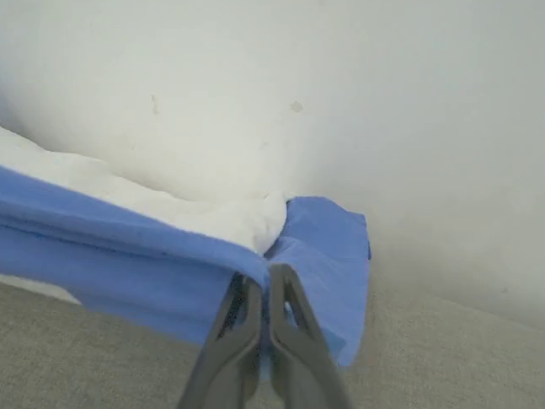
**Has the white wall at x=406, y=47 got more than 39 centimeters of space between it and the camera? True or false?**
False.

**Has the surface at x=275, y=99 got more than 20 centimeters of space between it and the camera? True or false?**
True.

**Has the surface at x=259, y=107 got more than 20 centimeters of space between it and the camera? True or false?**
True.

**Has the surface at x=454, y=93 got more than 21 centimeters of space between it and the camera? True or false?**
True.

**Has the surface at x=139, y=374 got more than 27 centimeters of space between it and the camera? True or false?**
False.

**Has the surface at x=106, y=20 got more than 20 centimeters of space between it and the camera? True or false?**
True.

